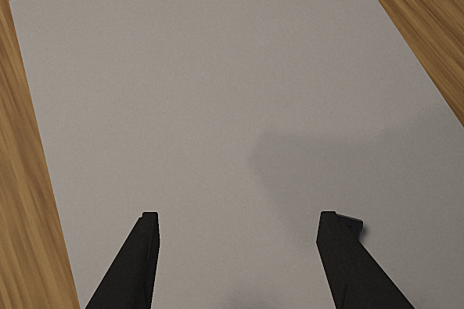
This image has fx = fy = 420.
Is the point at (188, 132) less than 20 centimetres from where the fingers end?
yep
Give me the depth of the point at (229, 143). Spell it out.
twenty-three centimetres
